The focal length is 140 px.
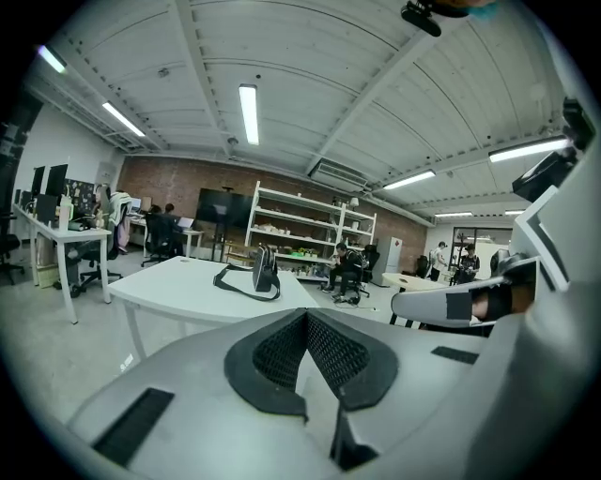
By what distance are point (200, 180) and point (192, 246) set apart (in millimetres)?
1619

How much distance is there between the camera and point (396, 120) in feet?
4.693

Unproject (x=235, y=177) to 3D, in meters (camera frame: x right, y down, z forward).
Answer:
(-1.727, -1.449, 3.124)

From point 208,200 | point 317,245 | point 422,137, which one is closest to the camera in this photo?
point 422,137

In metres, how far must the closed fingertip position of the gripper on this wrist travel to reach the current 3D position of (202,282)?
0.619

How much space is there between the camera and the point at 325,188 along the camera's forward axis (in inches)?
148.28

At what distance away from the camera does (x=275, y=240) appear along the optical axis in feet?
10.986

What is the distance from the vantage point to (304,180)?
3546mm

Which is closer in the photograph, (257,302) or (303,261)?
(257,302)

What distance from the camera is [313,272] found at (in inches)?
124.50

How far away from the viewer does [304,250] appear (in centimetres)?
326.1

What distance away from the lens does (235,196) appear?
282.7 centimetres

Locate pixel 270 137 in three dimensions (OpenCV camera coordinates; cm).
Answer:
(-68.1, -196.1, 241.5)

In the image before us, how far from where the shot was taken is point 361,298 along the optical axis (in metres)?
2.696

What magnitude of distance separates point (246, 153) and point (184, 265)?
11.156ft

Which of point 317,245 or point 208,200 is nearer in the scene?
point 208,200

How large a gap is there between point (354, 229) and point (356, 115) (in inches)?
103.76

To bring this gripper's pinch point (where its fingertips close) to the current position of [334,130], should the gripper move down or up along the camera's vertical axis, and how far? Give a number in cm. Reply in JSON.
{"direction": "up", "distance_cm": 168.1}

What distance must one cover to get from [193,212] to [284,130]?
8.997 ft

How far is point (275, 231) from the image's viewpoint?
295.2 cm

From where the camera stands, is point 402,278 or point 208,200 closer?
point 402,278

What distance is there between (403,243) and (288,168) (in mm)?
4645

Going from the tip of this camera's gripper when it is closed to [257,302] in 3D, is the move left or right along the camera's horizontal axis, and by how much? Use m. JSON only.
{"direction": "left", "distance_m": 0.184}

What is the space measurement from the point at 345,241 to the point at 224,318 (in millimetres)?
3569

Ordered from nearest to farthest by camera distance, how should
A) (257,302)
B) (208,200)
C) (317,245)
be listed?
(257,302), (208,200), (317,245)

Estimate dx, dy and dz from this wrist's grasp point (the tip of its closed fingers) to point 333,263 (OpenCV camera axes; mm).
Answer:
(584, 524, 2767)

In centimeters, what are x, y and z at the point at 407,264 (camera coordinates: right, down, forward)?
(389.1, 110.0, 468.3)
